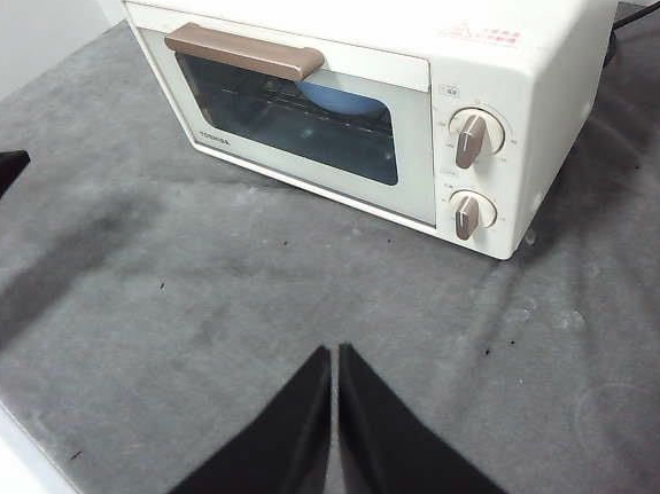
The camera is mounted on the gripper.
1. How wide is the bar handle where the fingers would close on it?
1.0 inches
